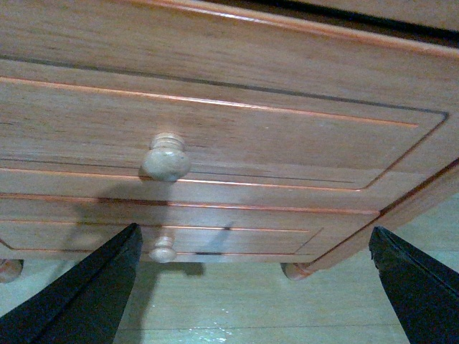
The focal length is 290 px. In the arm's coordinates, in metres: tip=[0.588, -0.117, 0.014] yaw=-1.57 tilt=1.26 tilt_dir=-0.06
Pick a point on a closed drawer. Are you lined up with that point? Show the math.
Closed drawer: pixel (287, 139)
Where the gripper would land if it went straight down: below the picture
Offset right in the picture ≈ 0.022 m
Offset up in the picture ≈ 0.061 m
Picture right, in the arm's axes = (cos(yaw), sin(yaw)) = (cos(-1.57), sin(-1.57)) = (0.001, -1.000)
Picture up, in the arm's axes = (-sin(yaw), cos(yaw)) = (1.000, 0.001)
Move = offset right × picture right + offset up × picture up = 0.022 × (0.001, -1.000) + 0.061 × (1.000, 0.001) = (0.061, -0.022) m
Goal = tip + move = (0.588, -0.117) + (0.061, -0.022) = (0.649, -0.139) m
Length of the move = √(0.061² + (-0.022)²) = 0.065 m
Lined up (within 0.02 m)? 0.065 ≥ 0.02, so no
